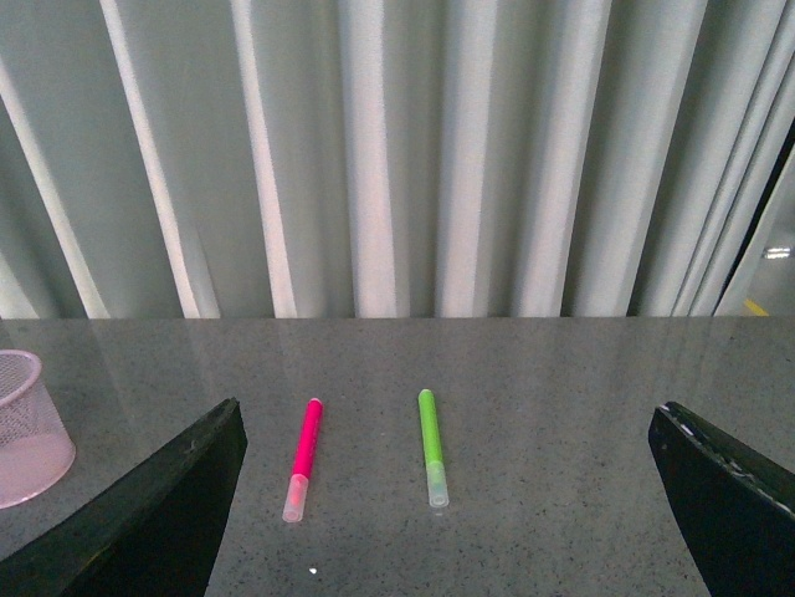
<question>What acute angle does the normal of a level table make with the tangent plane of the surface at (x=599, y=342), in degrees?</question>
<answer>90°</answer>
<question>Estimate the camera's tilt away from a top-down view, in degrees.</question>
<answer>62°</answer>
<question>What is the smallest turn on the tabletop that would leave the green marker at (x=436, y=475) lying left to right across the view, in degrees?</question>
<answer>88°</answer>
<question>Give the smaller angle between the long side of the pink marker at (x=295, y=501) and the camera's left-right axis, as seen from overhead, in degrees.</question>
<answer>90°</answer>
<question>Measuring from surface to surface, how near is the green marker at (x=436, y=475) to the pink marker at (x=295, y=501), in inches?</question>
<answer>3.8 inches</answer>
